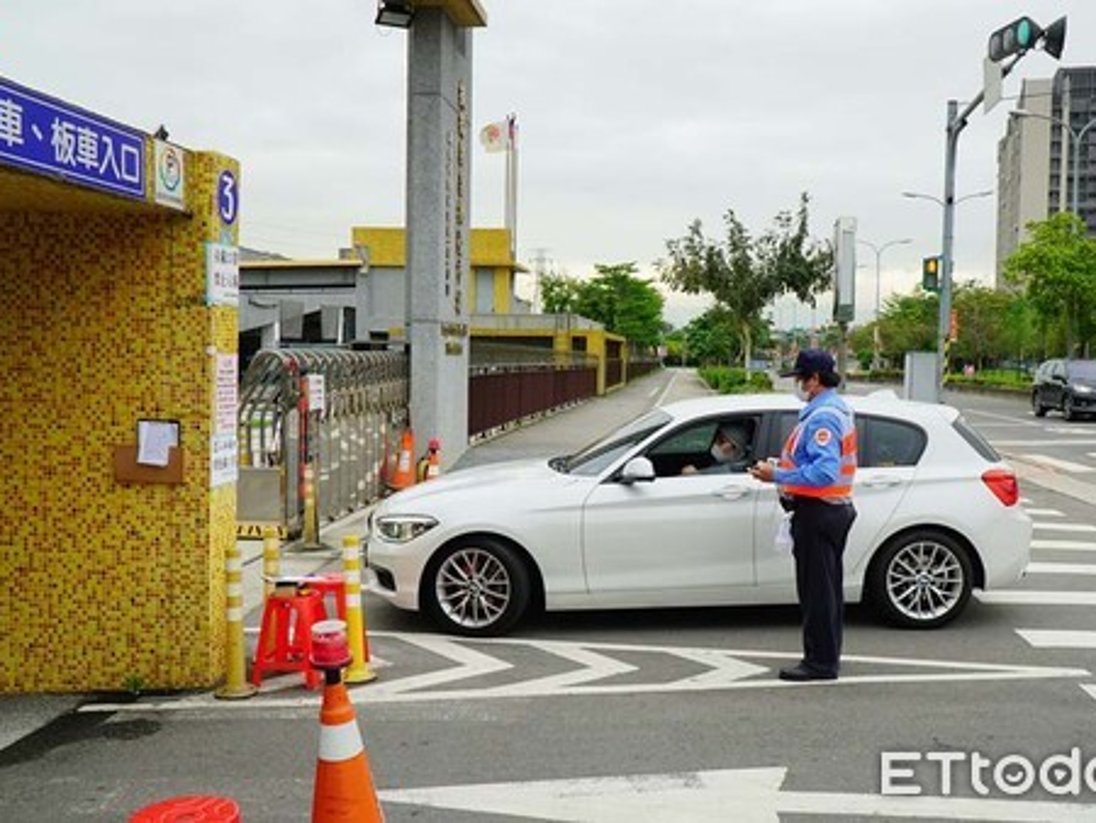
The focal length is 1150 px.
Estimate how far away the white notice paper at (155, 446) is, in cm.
609.8
